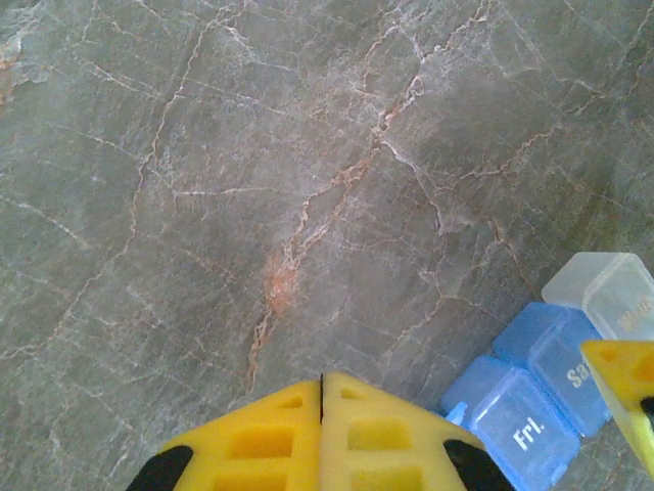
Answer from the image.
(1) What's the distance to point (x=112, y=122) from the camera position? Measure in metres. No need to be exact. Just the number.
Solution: 0.12
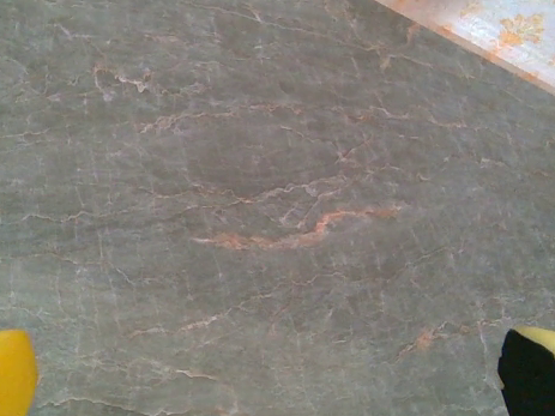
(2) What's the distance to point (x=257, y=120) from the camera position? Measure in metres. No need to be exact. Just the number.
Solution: 0.36
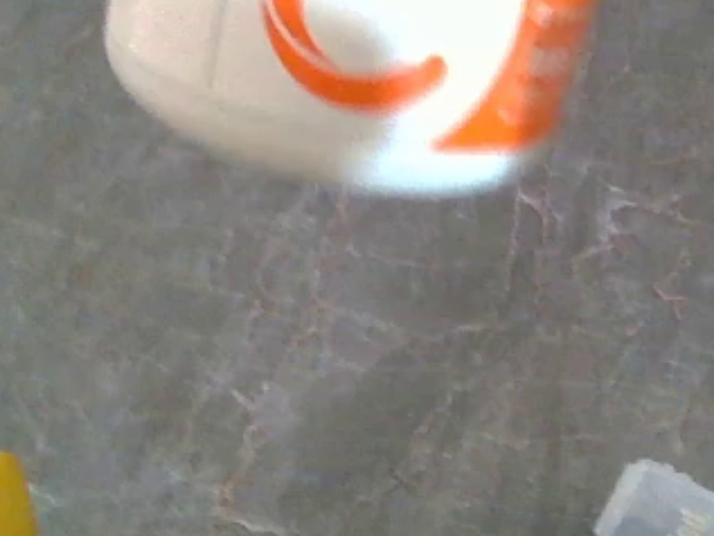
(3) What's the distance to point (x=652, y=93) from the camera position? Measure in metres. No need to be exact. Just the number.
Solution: 0.32
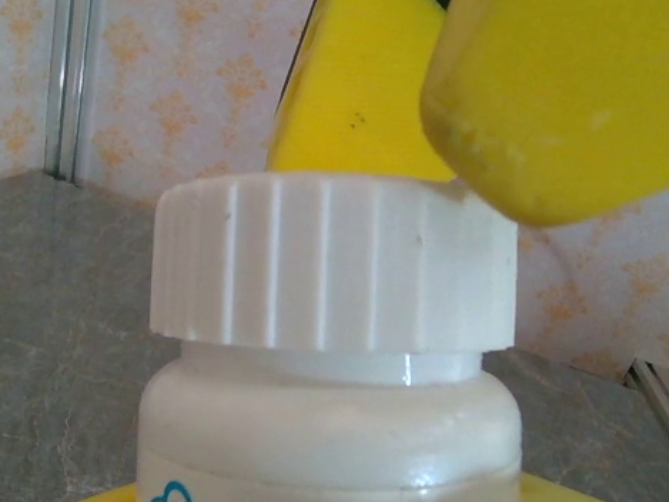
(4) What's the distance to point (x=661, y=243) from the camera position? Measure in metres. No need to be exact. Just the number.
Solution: 0.61
